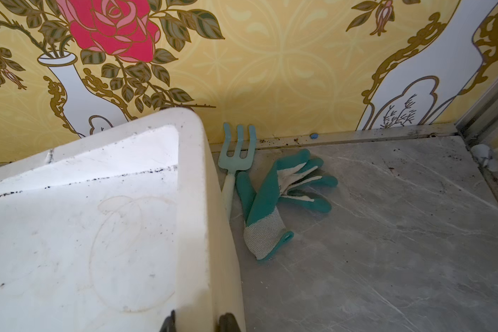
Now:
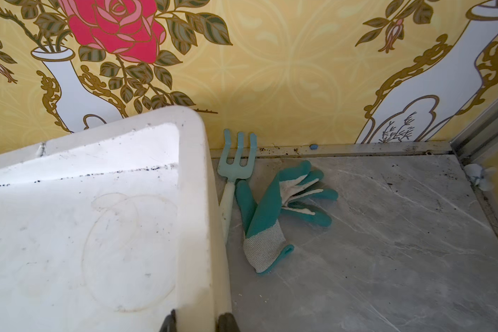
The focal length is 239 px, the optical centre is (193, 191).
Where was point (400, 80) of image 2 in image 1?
[396, 62]
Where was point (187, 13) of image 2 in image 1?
[179, 11]
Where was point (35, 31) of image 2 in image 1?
[40, 39]
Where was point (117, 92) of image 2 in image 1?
[118, 92]
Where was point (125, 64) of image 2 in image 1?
[125, 65]
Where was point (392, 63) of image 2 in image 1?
[386, 45]
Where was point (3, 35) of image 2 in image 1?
[12, 45]
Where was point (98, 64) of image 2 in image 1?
[99, 66]
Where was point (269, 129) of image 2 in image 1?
[268, 120]
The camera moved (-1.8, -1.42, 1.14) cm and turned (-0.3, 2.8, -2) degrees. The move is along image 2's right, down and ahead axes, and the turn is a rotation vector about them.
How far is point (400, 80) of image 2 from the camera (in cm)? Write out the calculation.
Same point in image 1: (396, 62)
Lens distortion: small, but non-square pixels can throw off triangulation
Estimated depth ≈ 32.9 cm
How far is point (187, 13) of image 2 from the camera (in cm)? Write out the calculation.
Same point in image 1: (179, 11)
Lens distortion: small, but non-square pixels can throw off triangulation
Estimated depth ≈ 29.0 cm
